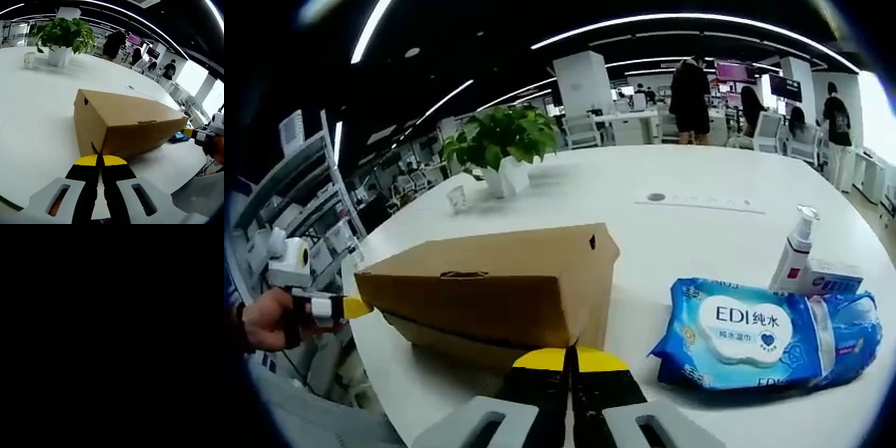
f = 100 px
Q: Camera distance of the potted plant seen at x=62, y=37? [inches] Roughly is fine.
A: 12 inches
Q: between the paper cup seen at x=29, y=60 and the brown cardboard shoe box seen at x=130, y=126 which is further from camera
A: The paper cup
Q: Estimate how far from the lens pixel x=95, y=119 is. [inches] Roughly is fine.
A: 5 inches
